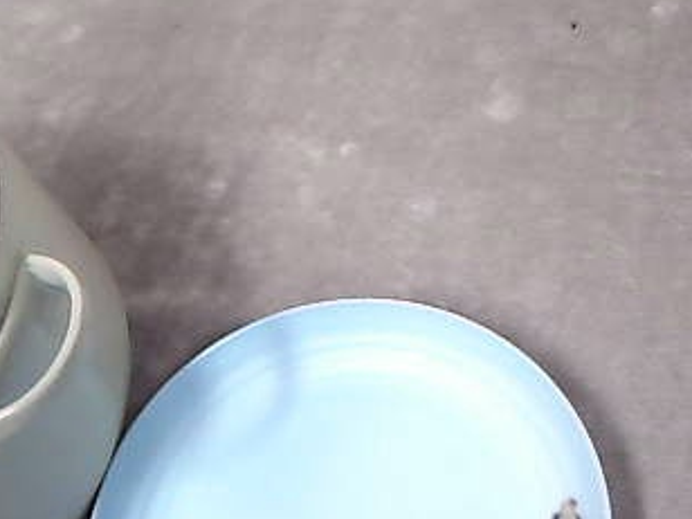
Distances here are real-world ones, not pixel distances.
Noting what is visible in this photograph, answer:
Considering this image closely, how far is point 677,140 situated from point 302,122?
17.9 cm

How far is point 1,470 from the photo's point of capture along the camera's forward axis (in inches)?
13.72

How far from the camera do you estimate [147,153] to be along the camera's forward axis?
54.5cm

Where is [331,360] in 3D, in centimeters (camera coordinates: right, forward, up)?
(-0.6, 43.2, -4.3)

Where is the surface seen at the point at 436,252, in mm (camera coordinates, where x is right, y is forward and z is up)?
(40, 461, 3)

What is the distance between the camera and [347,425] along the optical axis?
419 mm

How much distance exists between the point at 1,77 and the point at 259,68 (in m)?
0.172

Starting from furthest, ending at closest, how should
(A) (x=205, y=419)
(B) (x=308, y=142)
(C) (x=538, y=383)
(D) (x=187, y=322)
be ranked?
1. (B) (x=308, y=142)
2. (D) (x=187, y=322)
3. (A) (x=205, y=419)
4. (C) (x=538, y=383)

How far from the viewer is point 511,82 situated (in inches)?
19.93

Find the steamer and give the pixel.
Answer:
(52, 369)

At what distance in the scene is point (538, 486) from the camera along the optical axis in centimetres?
38.2

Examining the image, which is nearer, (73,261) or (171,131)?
(73,261)

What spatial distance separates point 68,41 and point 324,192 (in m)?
0.221

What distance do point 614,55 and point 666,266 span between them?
0.120 metres

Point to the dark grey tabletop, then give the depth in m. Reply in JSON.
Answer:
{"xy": [520, 79], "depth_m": 0.506}

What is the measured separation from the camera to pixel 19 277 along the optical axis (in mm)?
352

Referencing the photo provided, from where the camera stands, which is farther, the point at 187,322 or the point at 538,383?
the point at 187,322

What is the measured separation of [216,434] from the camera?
428 mm

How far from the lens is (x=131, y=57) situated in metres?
0.592
